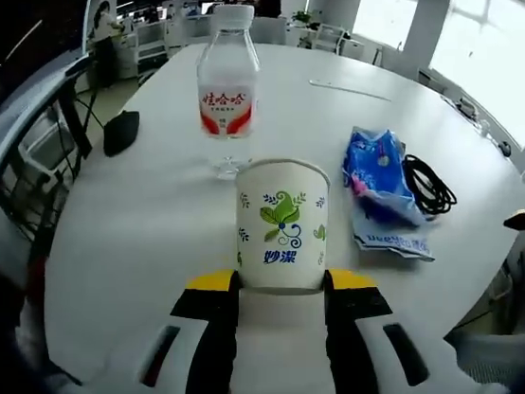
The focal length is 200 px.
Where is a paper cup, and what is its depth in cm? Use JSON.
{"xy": [282, 192], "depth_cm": 9.6}
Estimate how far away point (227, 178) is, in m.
0.217
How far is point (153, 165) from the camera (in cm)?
21.4
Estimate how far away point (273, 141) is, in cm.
27.5
